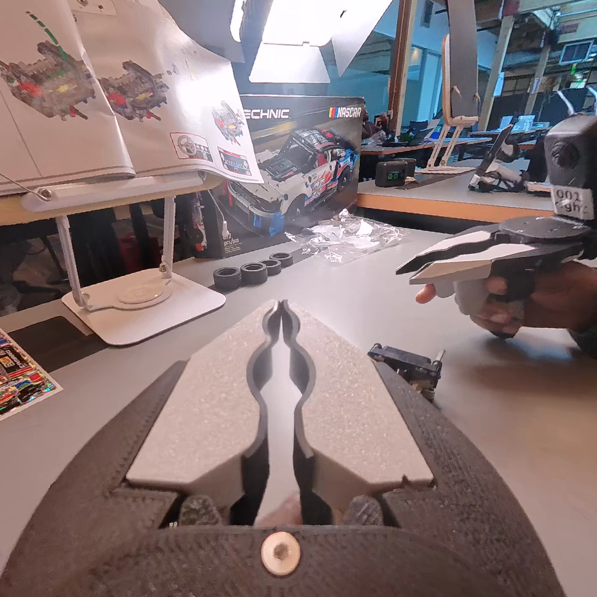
How far into the scene is the spot at pixel (519, 367), counting from the camera? Tell me briefly.
It's roughly 32.5 centimetres from the lens.

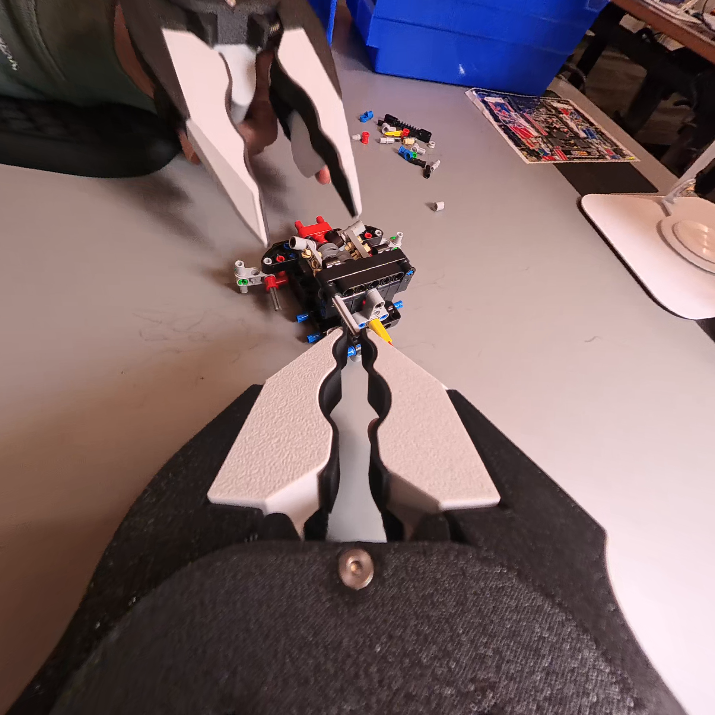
How far into the scene is the spot at pixel (336, 356), counting from the camera? Tell me briefly.
It's roughly 11.4 centimetres from the lens.

